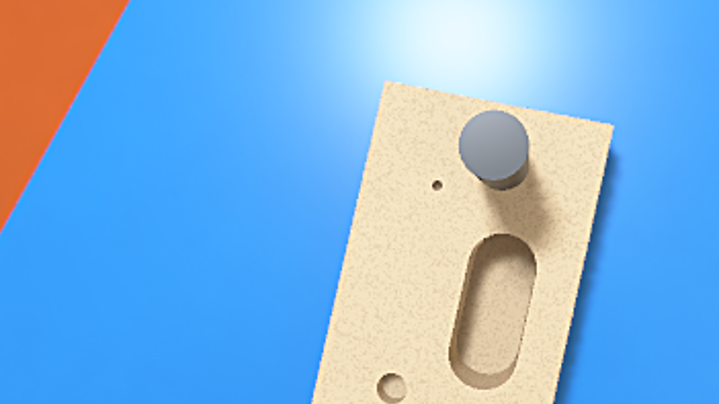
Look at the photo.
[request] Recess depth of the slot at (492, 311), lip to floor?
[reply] 31 mm.
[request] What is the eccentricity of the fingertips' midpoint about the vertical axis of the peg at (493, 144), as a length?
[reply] 63 mm.
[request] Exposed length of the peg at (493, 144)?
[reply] 66 mm.
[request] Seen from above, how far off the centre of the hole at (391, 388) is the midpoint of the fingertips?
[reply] 37 mm.
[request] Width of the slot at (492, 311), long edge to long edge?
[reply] 27 mm.
